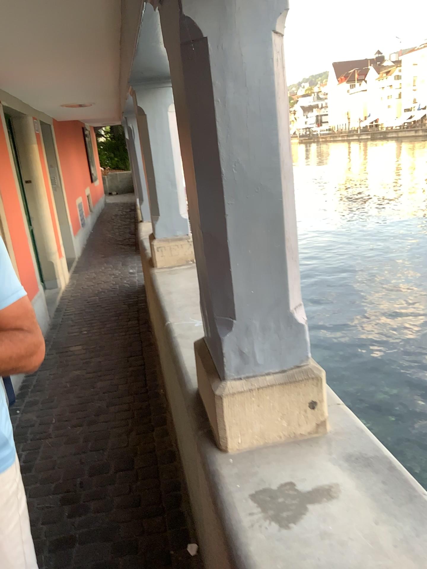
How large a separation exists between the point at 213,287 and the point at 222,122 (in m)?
0.37

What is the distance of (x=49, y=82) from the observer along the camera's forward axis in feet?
12.6

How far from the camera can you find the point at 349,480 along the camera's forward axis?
1043mm

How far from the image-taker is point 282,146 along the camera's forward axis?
1.03 meters

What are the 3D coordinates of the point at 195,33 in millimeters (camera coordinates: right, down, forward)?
(-38, -507, 967)

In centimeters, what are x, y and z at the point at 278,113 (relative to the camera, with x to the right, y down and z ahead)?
(14, -36, 102)

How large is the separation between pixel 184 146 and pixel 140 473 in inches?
64.9

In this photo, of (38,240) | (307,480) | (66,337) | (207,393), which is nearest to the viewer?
(307,480)

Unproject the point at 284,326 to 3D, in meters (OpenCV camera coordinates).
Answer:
(0.17, 0.11, 1.15)

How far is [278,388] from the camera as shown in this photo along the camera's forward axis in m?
1.15

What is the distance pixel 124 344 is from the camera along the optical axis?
12.3 feet

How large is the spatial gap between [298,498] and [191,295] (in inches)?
57.7

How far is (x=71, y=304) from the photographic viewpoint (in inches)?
193

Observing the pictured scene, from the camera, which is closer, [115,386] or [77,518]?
[77,518]

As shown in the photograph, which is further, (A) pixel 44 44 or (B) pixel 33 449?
(A) pixel 44 44

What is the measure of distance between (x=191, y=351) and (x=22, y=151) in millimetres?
3381

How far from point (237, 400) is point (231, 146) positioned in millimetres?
591

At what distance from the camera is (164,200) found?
3078 millimetres

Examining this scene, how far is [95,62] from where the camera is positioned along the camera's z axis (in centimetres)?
333

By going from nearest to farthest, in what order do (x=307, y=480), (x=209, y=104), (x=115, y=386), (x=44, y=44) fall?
(x=209, y=104), (x=307, y=480), (x=44, y=44), (x=115, y=386)

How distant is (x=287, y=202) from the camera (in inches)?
41.9

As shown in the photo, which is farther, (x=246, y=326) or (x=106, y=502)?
(x=106, y=502)

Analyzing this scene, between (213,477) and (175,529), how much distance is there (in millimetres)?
933
